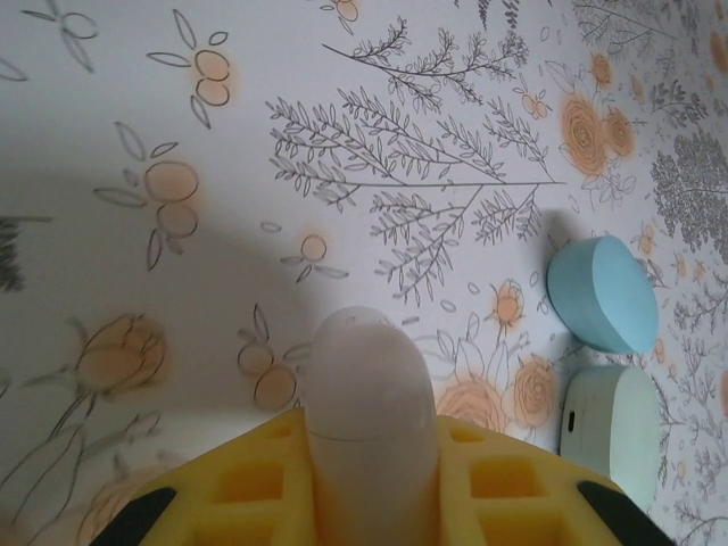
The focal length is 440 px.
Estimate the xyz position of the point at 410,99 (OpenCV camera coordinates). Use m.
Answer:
(0.016, -0.066, 0.167)

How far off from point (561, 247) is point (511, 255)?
3.9 cm

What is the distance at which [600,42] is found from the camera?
265mm

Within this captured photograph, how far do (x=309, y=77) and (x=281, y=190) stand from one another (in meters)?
0.04

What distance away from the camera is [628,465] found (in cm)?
17.3

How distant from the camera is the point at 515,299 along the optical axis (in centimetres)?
18.6

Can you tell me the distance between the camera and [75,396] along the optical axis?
0.10 m

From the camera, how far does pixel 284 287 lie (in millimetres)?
128

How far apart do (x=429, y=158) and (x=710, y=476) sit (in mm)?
269

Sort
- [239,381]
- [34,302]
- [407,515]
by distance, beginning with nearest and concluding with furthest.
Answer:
[407,515] < [34,302] < [239,381]

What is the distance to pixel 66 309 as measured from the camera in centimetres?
9.7

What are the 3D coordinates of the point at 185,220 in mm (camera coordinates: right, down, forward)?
(-47, -14, 115)

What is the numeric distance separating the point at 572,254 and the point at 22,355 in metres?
0.19

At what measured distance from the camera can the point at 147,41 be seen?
0.12 metres

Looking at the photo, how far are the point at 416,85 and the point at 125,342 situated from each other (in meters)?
0.13

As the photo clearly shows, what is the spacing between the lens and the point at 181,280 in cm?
11.2

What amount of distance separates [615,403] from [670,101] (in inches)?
10.02

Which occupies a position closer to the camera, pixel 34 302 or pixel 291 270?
pixel 34 302

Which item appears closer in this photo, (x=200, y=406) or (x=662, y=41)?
(x=200, y=406)

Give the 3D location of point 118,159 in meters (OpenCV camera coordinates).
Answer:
(-0.061, -0.028, 0.108)

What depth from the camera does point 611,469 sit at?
166mm

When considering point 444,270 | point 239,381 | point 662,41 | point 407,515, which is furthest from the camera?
point 662,41

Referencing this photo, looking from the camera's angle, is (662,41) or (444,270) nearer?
(444,270)
